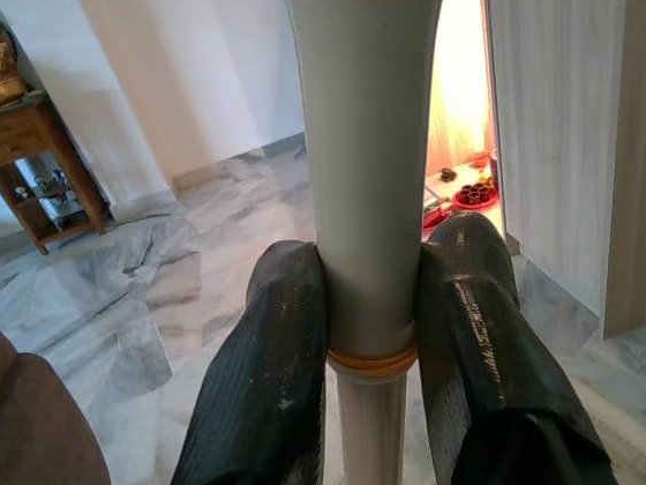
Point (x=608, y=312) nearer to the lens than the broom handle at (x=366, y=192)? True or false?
false
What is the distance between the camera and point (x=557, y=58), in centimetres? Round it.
about 85 cm
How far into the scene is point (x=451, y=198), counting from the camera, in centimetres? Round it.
about 164 cm
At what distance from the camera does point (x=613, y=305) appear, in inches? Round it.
about 38 in
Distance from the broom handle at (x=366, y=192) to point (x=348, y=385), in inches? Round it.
about 2 in
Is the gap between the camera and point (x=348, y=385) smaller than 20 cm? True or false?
true
